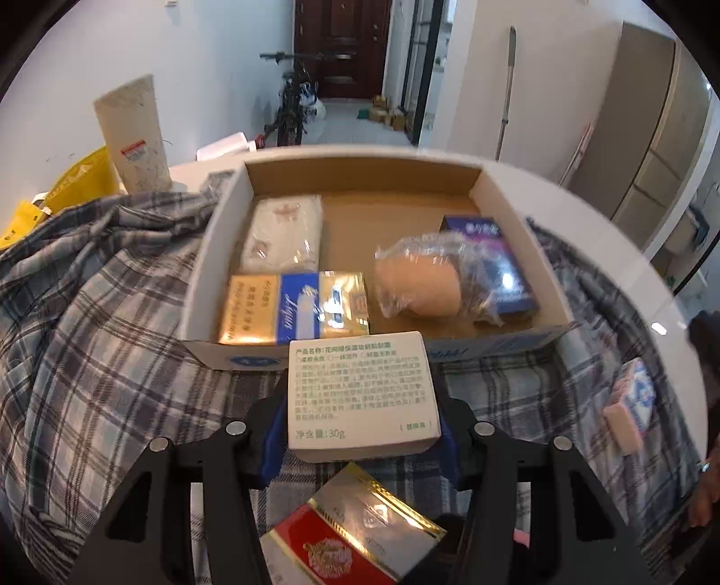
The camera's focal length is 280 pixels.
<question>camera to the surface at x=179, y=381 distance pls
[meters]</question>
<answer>Maybe 0.141m.</answer>
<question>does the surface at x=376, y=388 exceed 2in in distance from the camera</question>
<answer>Yes</answer>
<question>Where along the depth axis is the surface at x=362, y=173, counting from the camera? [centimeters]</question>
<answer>The surface at x=362, y=173 sits about 24.4cm away.</answer>
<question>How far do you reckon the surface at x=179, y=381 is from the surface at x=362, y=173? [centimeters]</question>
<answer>About 23.2cm apart.</answer>
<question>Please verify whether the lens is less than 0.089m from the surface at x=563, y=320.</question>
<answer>No</answer>
